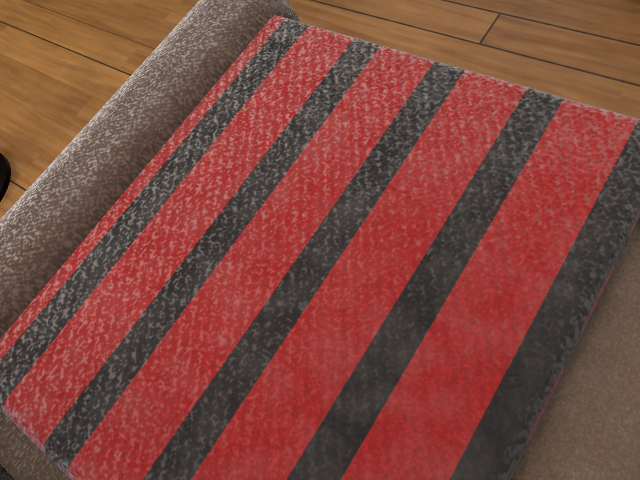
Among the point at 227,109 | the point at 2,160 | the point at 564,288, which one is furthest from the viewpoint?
the point at 2,160

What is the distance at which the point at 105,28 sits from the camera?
6.654ft

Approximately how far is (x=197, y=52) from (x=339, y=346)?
1.469ft

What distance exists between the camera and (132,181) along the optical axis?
66.3cm

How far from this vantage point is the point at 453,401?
18.01 inches

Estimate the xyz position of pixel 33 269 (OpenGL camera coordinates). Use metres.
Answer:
(-0.328, -0.034, -0.619)

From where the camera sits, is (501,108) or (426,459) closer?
(426,459)

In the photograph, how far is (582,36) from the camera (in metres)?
1.484

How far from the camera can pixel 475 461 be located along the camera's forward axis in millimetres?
432

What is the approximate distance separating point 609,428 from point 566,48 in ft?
4.292

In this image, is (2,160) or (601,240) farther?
(2,160)

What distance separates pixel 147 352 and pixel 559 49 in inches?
55.21

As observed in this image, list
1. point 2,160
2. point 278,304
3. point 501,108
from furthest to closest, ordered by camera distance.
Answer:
1. point 2,160
2. point 501,108
3. point 278,304

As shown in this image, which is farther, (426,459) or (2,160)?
(2,160)

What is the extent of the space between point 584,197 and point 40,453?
0.601 m

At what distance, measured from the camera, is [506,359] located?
0.463 meters

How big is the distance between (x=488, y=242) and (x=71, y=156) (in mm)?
515

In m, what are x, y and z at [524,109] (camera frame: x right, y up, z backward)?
(0.218, 0.139, -0.577)

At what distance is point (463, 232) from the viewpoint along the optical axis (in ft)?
1.731

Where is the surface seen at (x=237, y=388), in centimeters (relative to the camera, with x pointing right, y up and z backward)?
(-7.8, -14.0, -50.8)

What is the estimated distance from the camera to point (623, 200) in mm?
505

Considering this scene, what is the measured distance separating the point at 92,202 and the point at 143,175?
0.221 ft

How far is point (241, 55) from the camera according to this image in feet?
2.375
